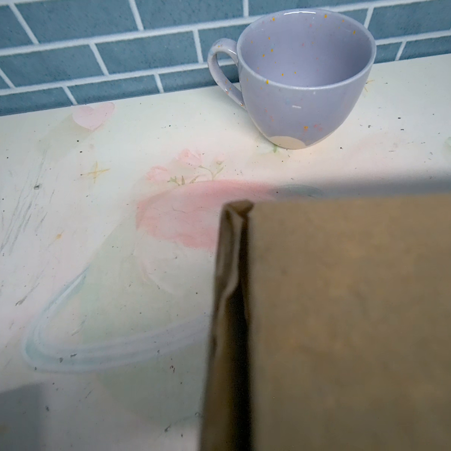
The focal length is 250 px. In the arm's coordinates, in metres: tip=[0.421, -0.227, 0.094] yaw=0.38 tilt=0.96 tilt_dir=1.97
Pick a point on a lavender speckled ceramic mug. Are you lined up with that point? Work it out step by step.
Lavender speckled ceramic mug: at (302, 77)
Spot straight below the gripper: (247, 393)
Gap right in the picture ~ 0.064 m
Gap up in the picture ~ 0.286 m
Picture right, in the arm's axes = (cos(yaw), sin(yaw)) = (cos(0.38), sin(0.38)) = (0.929, 0.371)
Picture up, in the arm's axes = (-sin(yaw), cos(yaw)) = (-0.371, 0.929)
Move = gap right * picture right + gap up * picture up = 0.064 * (0.929, 0.371) + 0.286 * (-0.371, 0.929) = (-0.047, 0.289) m
Goal = tip + move = (0.421, -0.227) + (-0.047, 0.289) = (0.374, 0.062) m
Distance to move = sqrt((-0.047)**2 + 0.289**2) = 0.293 m
Lined up (within 0.02 m)? 0.293 >= 0.02, so no
